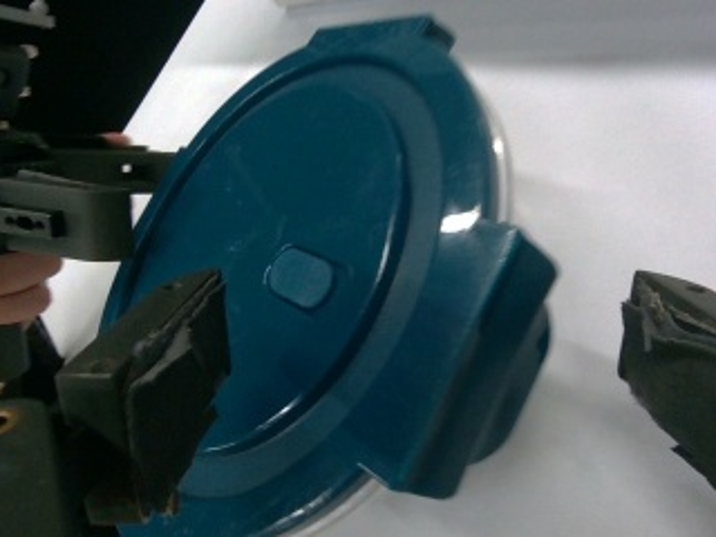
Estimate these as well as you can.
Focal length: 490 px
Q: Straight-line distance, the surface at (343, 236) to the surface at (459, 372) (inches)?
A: Around 1.7 inches.
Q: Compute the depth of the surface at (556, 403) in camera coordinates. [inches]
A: About 5.4 inches.
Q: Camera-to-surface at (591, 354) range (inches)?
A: About 5.3 inches.
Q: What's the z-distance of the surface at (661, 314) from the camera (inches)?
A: The depth is 3.1 inches.
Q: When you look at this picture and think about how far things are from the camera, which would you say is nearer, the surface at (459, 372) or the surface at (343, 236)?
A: The surface at (459, 372) is nearer.
